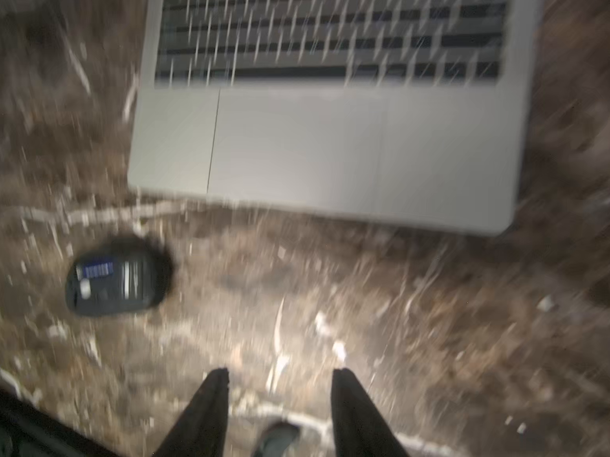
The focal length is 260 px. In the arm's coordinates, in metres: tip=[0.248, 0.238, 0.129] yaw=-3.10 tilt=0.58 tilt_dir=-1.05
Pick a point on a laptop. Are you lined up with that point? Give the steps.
Laptop: at (339, 101)
Spot straight below the gripper: (322, 302)
Offset right in the image ≈ 0.015 m
Offset up in the image ≈ 0.149 m
Image right, in the arm's axes = (cos(yaw), sin(yaw)) = (cos(-3.10), sin(-3.10)) = (-0.999, -0.042)
Image up, in the arm's axes = (-sin(yaw), cos(yaw)) = (0.042, -0.999)
Move = offset right · image right + offset up · image up = 0.015 · (-0.999, -0.042) + 0.149 · (0.042, -0.999) = (-0.009, -0.149) m
Goal = tip + move = (0.248, 0.238) + (-0.009, -0.149) = (0.239, 0.089) m
Distance to move = √((-0.009)² + (-0.149)²) = 0.149 m
Lined up (within 0.02 m)? 0.149 ≥ 0.02, so no
